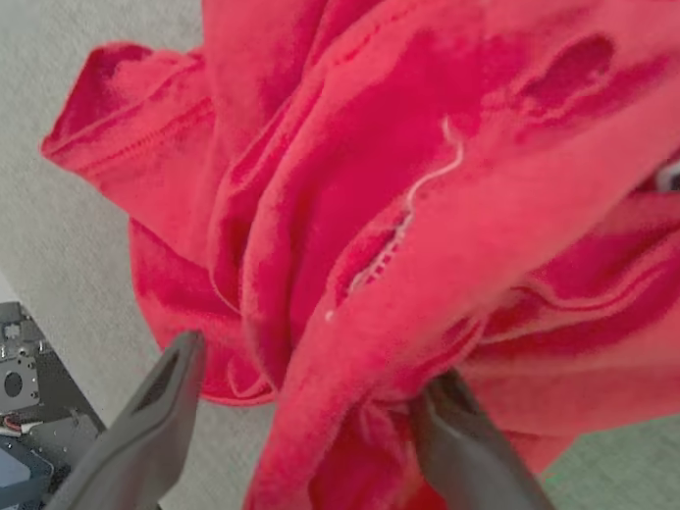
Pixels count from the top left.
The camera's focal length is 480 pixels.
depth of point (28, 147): 21.5 centimeters
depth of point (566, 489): 13.2 centimeters
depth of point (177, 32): 18.4 centimeters
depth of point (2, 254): 22.1 centimeters
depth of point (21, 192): 21.6 centimeters
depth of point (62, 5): 21.0 centimeters
